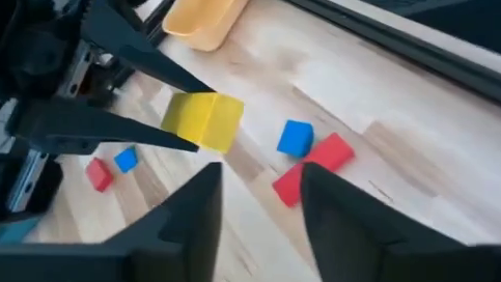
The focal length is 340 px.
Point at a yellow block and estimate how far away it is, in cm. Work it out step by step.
Pixel: (202, 114)
Endpoints: (194, 142), (210, 93)
Span in pixels = √((210 − 194)² + (142 − 93)²) = 52 px
Real span ≈ 2.3 cm
Depth = focal length × real span ÷ span in pixels = 340 × 2.3 ÷ 52 = 15.0 cm
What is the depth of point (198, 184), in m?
0.087
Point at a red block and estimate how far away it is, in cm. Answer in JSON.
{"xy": [99, 173], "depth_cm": 55.2}
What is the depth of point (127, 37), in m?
0.173
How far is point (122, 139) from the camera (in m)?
0.171
